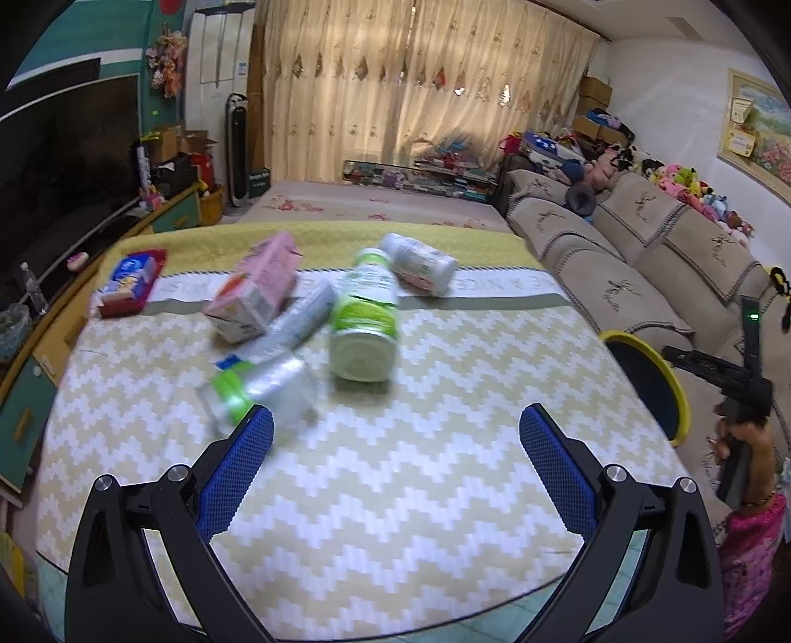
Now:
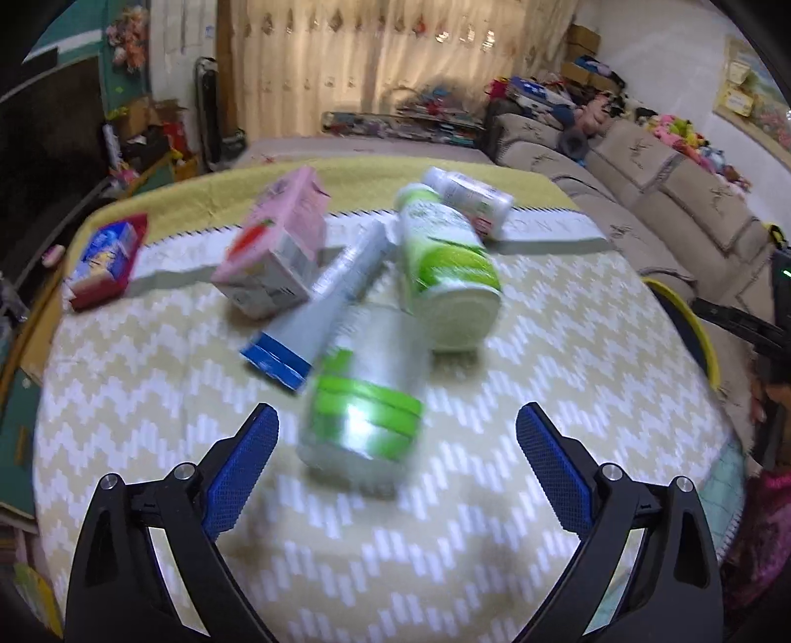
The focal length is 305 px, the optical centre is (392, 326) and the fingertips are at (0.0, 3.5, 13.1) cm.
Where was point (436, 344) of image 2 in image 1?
[346, 374]
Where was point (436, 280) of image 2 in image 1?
[343, 326]
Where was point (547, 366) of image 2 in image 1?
[451, 403]
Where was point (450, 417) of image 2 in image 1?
[351, 429]
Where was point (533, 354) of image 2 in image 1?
[439, 392]
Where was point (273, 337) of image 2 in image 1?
[239, 358]
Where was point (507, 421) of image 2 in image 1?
[399, 441]
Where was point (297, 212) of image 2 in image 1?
[266, 270]
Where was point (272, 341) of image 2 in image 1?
[237, 359]
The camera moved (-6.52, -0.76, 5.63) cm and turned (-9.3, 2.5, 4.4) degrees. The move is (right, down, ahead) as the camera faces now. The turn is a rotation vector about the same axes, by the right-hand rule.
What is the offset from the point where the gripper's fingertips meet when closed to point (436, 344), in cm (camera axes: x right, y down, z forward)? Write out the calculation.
Match in image 1: (346, 374)
Lens distortion: small
Without the rotation = (346, 374) rotated by (9.3, -2.5, -4.4) degrees = (335, 328)
Disparity in x = 335 − 436 = -101 px
Pixels from centre = 335 − 392 = -57 px
Depth = (focal length × move right − pixels from centre × move ahead) / disparity = (305 × (-6.52) − (-57) × 5.63) / (-101) = (-1988.6 − (-320.91)) / (-101) = -1667.69 / (-101) = 16.5 cm
Right of the camera = (x − centre x) × depth / focal length = (436 − 392) × 16.5 / 305 = 2.4 cm
Down from the camera = (y − centre y) × depth / focal length = (344 − 326) × 16.5 / 305 = 1.0 cm
Offset = (right, down, depth) − fingertips = (2.4, 1.0, 16.5) − (0.0, 3.5, 13.1) = (2.4, -2.5, 3.4) cm
If I closed now, would that point be between the fingertips? no
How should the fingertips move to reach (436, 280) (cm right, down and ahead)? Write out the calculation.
Match in image 1: (343, 326)
Lens distortion: small
Without the rotation = (343, 326) rotated by (9.3, -2.5, -4.4) degrees = (327, 280)
Disparity in x = 327 − 436 = -109 px
Pixels from centre = 327 − 392 = -65 px
Depth = (focal length × move right − pixels from centre × move ahead) / disparity = (305 × (-6.52) − (-65) × 5.63) / (-109) = (-1988.6 − (-365.95)) / (-109) = -1622.65 / (-109) = 14.9 cm
Right of the camera = (x − centre x) × depth / focal length = (436 − 392) × 14.9 / 305 = 2.1 cm
Down from the camera = (y − centre y) × depth / focal length = (280 − 326) × 14.9 / 305 = -2.2 cm
Offset = (right, down, depth) − fingertips = (2.1, -2.2, 14.9) − (0.0, 3.5, 13.1) = (2.1, -5.7, 1.8) cm
If I closed now, would that point be between the fingertips? no
